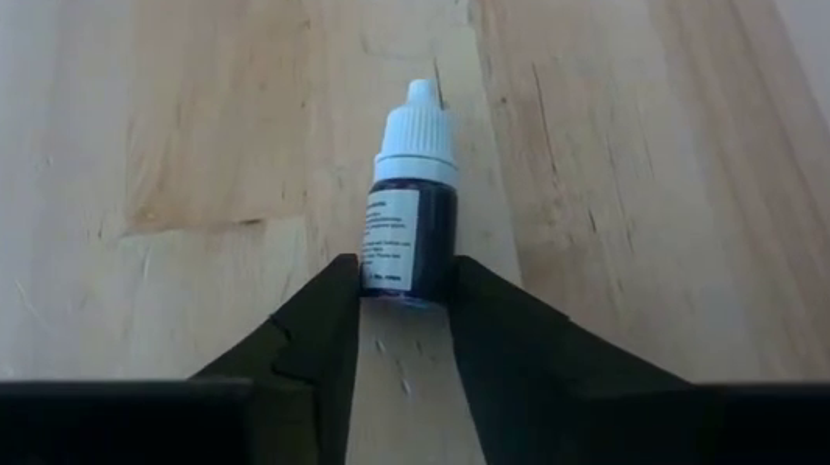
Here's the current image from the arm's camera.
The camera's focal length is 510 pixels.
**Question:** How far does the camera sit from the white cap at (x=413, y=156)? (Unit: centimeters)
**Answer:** 9.4 cm

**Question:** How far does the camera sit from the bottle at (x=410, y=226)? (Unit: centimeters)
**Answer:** 9.0 cm

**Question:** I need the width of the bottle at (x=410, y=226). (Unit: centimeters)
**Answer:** 1.6 cm

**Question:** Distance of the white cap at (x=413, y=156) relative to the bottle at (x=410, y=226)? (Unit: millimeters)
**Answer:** 13 mm

